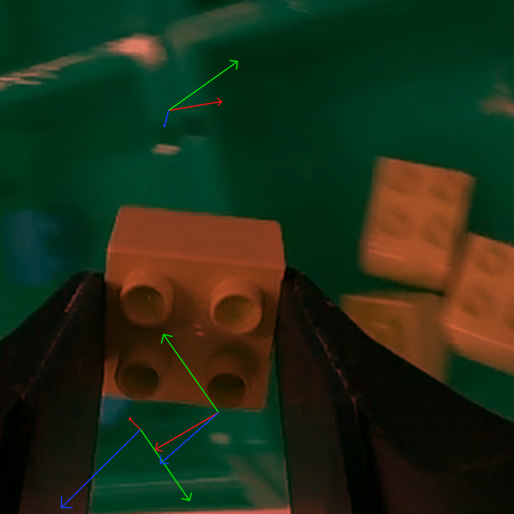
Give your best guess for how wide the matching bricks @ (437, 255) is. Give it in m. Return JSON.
{"estimate_m": 0.035}

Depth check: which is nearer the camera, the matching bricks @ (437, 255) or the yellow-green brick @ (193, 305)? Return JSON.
{"estimate": "yellow-green brick"}

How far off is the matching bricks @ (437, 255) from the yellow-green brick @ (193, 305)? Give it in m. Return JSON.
{"estimate_m": 0.173}

